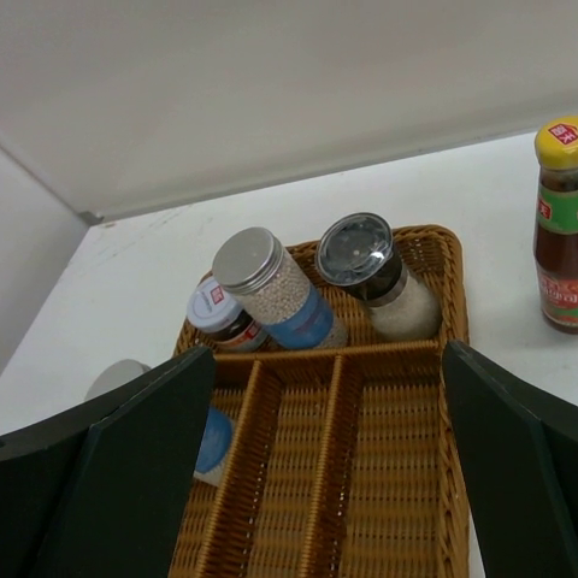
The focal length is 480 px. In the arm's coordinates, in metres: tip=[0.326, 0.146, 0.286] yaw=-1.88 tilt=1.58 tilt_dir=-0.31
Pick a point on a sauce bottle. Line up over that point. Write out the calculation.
Sauce bottle: at (574, 240)
Where the gripper would land: (485, 537)
Offset right in the image ~ 0.108 m
Offset up in the image ~ 0.139 m
Image right, in the arm's axes = (cos(yaw), sin(yaw)) = (cos(-1.88), sin(-1.88)) = (-0.304, -0.953)
Image up, in the arm's axes = (-sin(yaw), cos(yaw)) = (0.953, -0.304)
Move = offset right * image right + offset up * image up = 0.108 * (-0.304, -0.953) + 0.139 * (0.953, -0.304) = (0.100, -0.145) m
Goal = tip + move = (0.326, 0.146) + (0.100, -0.145) = (0.426, 0.001) m
Distance to move = sqrt(0.100**2 + (-0.145)**2) = 0.176 m
Lined up before the move (within 0.02 m)? 0.176 >= 0.02, so no
